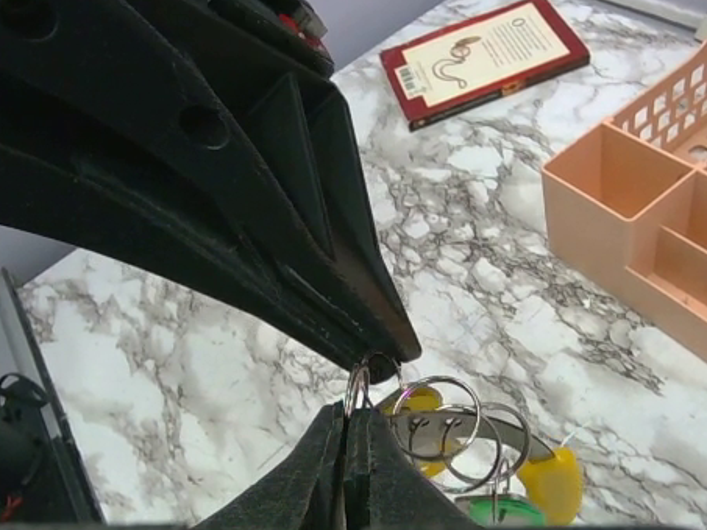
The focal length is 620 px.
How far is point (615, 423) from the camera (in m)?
0.415
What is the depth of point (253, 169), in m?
0.126
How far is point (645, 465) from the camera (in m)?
0.394
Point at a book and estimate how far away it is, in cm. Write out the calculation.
Position in the image: (481, 58)
Edges: (394, 91), (568, 26)
Apparent size = √((568 - 394)² + (91 - 26)²) = 186 px
True size ≈ 19.6 cm
Distance from the camera = focal length × true size / apparent size = 620 × 19.6 / 186 = 65.3 cm
